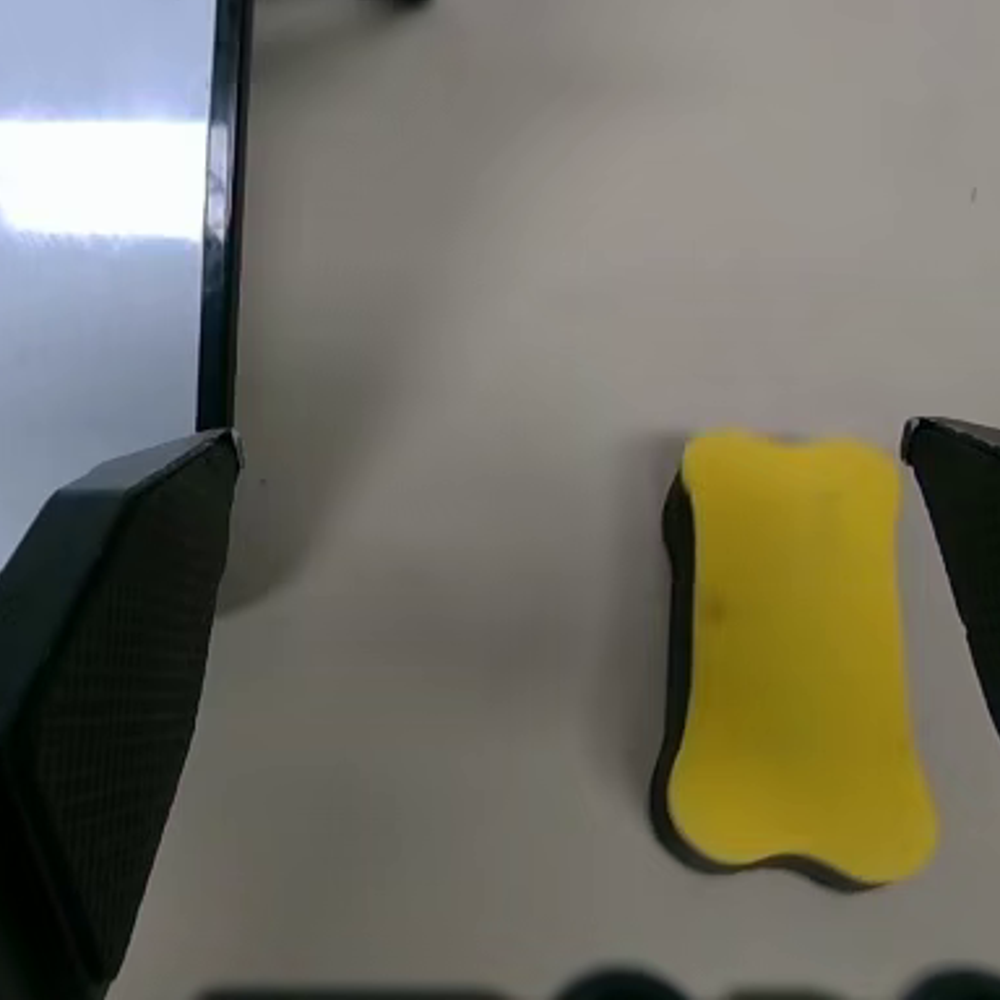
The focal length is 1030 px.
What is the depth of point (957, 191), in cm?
21.9
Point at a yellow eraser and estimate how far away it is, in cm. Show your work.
Pixel: (785, 766)
Endpoints: (791, 865), (811, 444)
Span in the image = sqrt((811 - 791)^2 + (865 - 444)^2) = 421 px
True span ≈ 7.1 cm
Distance = focal length * true span / span in the image = 1030 * 7.1 / 421 = 17.4 cm
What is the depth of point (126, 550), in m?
0.073
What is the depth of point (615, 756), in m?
0.169
